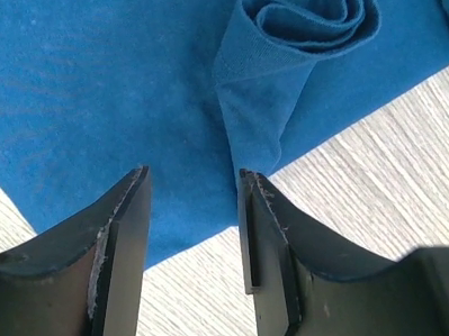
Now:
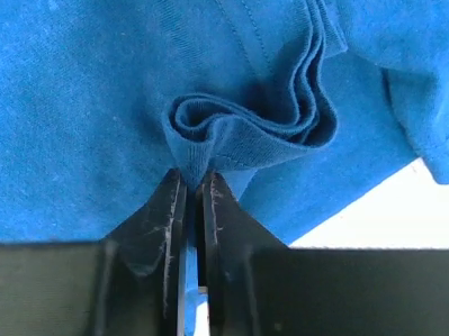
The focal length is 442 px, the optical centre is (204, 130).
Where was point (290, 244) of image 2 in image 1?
[345, 128]
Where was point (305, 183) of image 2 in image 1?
[359, 68]
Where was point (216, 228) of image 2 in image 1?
on the gripper
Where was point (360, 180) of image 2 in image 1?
[409, 72]
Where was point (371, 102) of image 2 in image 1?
out of view
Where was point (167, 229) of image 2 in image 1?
on the gripper
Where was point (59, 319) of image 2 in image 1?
on the gripper
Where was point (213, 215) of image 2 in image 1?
on the gripper
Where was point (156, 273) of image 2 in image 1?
on the gripper
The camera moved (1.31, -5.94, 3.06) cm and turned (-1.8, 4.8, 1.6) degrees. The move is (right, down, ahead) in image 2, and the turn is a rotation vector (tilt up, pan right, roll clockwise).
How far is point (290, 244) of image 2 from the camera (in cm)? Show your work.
Same point in image 1: (345, 128)
Lens distortion: small
Corrected for the turn = (345, 128) rotated by (1.8, -4.8, -1.6) degrees = (305, 111)
Disparity in y = 111 - 244 = -133 px
Pixels from centre = 111 - 130 = -19 px
Depth = (focal length * move down - pixels from centre * move ahead) / disparity = (442 * (-5.94) - (-19) * 3.06) / (-133) = (-2625.48 - (-58.14)) / (-133) = -2567.34 / (-133) = 19.3 cm
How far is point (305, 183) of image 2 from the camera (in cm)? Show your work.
Same point in image 1: (359, 68)
Lens distortion: small
Corrected for the turn = (359, 68) rotated by (1.8, -4.8, -1.6) degrees = (317, 52)
Disparity in y = 52 - 183 = -131 px
Pixels from centre = 52 - 130 = -78 px
Depth = (focal length * move down - pixels from centre * move ahead) / disparity = (442 * (-5.94) - (-78) * 3.06) / (-131) = (-2625.48 - (-238.68)) / (-131) = -2386.8 / (-131) = 18.2 cm
